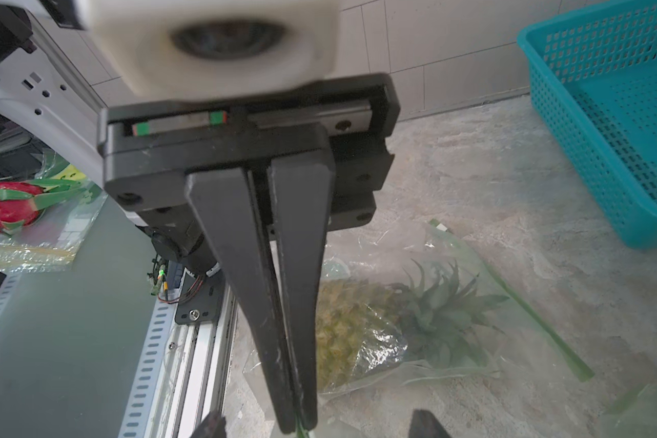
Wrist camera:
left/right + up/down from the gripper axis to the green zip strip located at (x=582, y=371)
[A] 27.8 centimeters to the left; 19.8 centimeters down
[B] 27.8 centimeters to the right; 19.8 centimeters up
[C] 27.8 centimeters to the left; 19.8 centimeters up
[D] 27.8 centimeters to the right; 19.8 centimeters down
D
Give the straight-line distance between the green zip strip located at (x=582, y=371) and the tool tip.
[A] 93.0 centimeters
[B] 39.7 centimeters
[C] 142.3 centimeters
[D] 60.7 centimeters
B
